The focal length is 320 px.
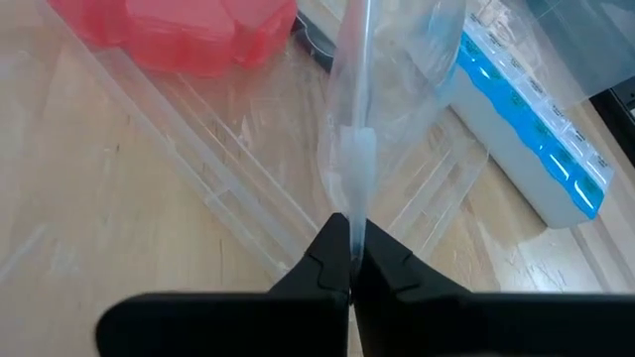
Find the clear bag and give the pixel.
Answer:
(354, 198)

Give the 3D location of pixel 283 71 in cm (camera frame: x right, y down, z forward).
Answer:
(-2.0, -6.4, 19.7)

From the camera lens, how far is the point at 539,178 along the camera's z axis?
22.8cm

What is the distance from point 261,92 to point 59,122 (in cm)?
9.4

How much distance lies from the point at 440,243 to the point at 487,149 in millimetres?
104

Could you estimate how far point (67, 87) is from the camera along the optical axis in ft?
0.449

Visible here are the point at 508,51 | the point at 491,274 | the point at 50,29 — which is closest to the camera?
the point at 50,29

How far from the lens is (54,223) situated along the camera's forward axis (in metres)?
0.114

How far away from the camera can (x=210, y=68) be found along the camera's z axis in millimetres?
150

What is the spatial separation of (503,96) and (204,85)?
8.41 inches

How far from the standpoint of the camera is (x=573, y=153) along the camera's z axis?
24.8 cm

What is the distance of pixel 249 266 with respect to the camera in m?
0.136

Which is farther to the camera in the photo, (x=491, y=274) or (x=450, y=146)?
(x=450, y=146)

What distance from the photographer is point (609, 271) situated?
0.252 m

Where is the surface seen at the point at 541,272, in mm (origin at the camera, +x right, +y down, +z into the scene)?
(152, 65, 216)

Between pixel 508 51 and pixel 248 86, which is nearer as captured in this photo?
pixel 248 86

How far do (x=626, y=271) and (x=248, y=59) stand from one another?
1.095ft

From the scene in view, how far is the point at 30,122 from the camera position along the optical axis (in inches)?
4.91
